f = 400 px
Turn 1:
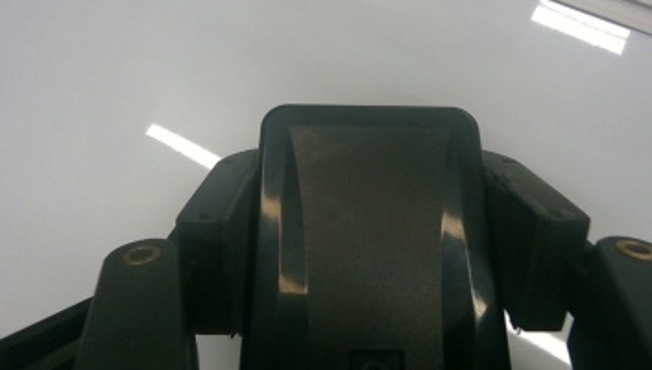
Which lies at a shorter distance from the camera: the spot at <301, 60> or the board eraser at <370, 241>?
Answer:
board eraser at <370, 241>
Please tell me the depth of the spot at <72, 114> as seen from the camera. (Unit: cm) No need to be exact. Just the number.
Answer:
13
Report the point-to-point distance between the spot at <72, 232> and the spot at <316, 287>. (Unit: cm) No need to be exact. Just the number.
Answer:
8
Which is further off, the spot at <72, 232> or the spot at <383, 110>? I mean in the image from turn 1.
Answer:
spot at <72, 232>
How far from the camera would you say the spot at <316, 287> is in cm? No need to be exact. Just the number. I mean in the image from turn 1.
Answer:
7
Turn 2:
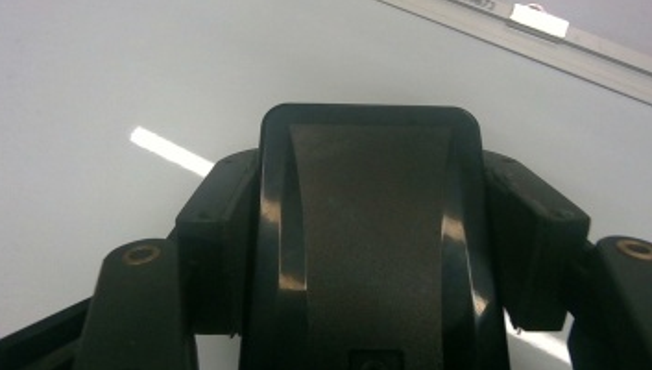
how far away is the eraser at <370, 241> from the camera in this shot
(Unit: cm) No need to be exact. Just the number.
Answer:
8
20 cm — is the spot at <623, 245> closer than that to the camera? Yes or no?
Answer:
Yes.
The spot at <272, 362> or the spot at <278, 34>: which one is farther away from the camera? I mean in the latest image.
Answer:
spot at <278, 34>
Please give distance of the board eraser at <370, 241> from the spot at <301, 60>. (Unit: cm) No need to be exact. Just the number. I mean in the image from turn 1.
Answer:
8
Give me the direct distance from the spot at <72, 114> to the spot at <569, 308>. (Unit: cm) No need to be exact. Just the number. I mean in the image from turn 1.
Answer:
14
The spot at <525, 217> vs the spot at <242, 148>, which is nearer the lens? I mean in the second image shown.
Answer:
spot at <525, 217>
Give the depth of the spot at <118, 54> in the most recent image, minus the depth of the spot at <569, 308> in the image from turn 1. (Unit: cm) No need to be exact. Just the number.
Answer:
6
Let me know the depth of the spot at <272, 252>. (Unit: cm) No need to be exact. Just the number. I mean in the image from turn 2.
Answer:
8
